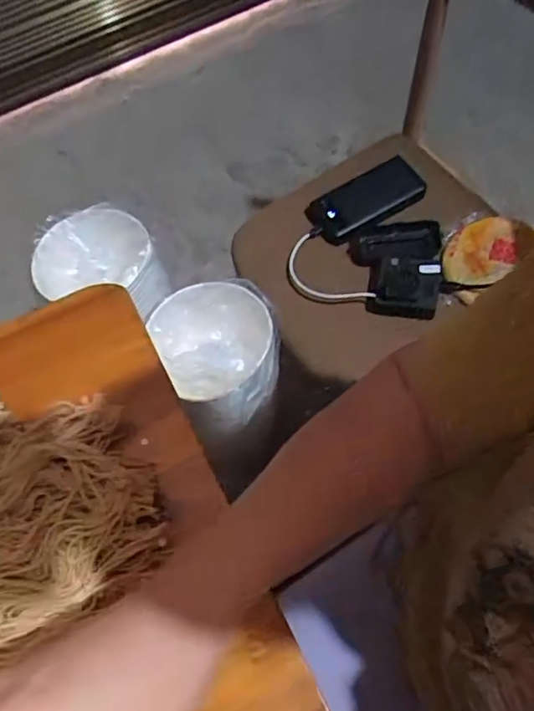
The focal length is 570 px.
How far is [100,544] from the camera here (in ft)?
1.056

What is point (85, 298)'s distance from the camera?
0.440 m

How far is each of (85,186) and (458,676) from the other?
5.464 feet

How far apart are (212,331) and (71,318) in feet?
1.107

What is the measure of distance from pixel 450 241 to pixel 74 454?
59.7 centimetres

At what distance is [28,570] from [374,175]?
0.693 meters

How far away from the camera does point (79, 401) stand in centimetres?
40.4

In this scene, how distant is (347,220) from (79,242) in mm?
379

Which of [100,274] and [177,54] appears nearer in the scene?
[100,274]

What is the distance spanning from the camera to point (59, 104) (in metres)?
1.502

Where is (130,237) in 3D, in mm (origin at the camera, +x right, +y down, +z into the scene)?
(-194, -167, 813)

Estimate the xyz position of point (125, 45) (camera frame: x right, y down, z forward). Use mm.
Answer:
(-369, -807, 1490)

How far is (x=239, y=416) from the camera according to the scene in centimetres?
76.4

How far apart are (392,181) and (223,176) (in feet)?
3.300

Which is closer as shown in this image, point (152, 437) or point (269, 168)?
point (152, 437)

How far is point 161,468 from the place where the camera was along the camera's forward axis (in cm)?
37.6

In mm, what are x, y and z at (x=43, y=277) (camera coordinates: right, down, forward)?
(-305, -107, 781)

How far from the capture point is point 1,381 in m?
0.409

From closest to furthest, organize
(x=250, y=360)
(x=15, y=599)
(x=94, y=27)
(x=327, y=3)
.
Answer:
(x=15, y=599), (x=250, y=360), (x=94, y=27), (x=327, y=3)

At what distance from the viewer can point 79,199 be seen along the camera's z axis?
5.752 ft

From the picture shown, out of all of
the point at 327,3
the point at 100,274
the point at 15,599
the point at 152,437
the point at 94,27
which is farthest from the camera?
the point at 327,3

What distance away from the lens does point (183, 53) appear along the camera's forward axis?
149.7 cm
